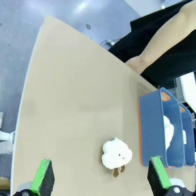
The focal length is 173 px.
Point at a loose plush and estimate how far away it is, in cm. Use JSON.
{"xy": [116, 152], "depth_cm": 41.3}
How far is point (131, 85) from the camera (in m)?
0.586
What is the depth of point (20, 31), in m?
1.167
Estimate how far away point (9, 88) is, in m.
1.055
